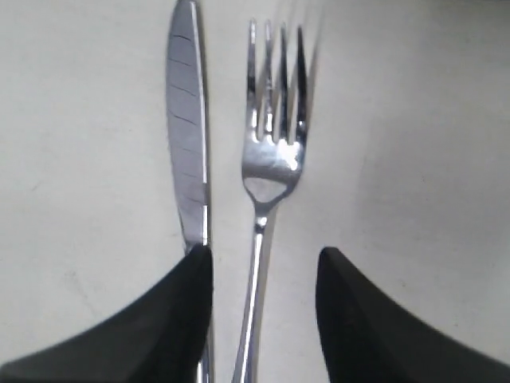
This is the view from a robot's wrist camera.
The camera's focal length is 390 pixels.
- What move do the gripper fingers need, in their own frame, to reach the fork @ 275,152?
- 0.007 m right / 0.027 m up / 0.050 m forward
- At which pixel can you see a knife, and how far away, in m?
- 187,136, 0.166 m
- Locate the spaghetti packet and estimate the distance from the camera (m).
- spaghetti packet not visible
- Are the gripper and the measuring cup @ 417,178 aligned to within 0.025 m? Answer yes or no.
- not in the image
